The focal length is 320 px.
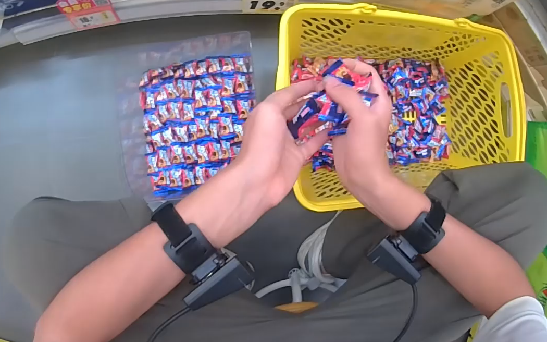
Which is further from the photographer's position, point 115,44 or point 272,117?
point 115,44

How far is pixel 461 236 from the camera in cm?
28.6

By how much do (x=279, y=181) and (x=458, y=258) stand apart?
0.206 metres

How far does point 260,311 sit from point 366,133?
0.278 m

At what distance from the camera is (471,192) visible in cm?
36.2

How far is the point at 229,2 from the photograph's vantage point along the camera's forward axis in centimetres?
52.4

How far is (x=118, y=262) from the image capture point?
240mm

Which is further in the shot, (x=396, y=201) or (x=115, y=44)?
(x=115, y=44)

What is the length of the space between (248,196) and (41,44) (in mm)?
733

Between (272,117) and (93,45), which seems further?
(93,45)

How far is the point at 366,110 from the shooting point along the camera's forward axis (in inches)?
11.59

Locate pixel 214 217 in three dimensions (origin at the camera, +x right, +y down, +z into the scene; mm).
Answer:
(-51, 40, 272)

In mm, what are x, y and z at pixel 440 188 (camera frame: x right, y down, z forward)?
(237, 22, 407)

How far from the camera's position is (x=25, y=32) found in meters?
0.487

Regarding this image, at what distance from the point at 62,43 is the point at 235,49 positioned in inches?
17.10

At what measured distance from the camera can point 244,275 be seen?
0.291 m

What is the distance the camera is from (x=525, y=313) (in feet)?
0.754

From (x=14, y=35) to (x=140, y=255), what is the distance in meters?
0.629

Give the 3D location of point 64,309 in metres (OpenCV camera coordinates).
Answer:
(-0.178, 0.117, 0.212)

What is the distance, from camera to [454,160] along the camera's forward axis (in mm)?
659

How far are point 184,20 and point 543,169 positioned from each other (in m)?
0.835
